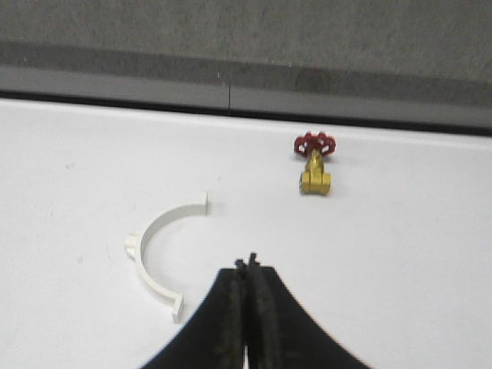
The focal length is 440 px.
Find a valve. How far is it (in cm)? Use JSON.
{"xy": [313, 147], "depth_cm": 54.2}
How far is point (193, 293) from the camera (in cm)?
43.9
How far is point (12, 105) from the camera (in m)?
0.613
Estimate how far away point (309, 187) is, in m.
0.518
